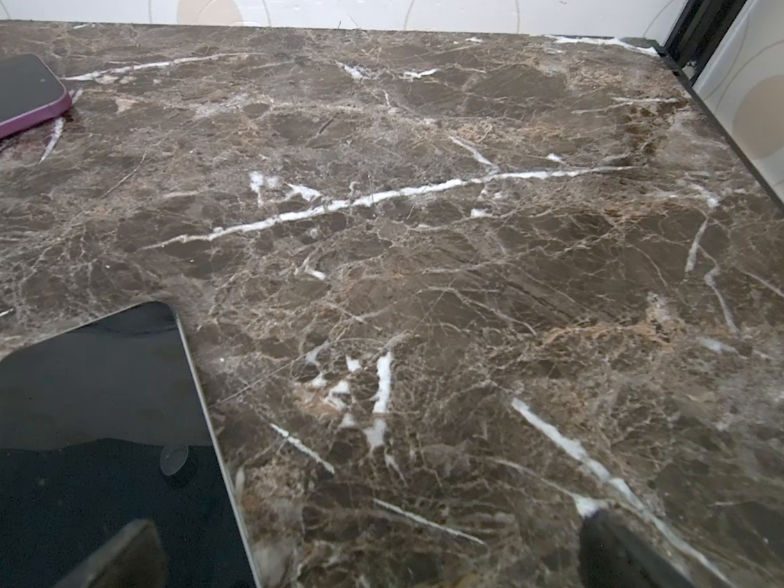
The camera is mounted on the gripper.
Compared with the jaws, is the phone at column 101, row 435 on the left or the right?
left
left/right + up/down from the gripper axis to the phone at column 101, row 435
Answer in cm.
left 10.1, then down 2.9
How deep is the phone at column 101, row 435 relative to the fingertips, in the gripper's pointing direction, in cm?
6.1
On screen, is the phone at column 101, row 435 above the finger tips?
yes
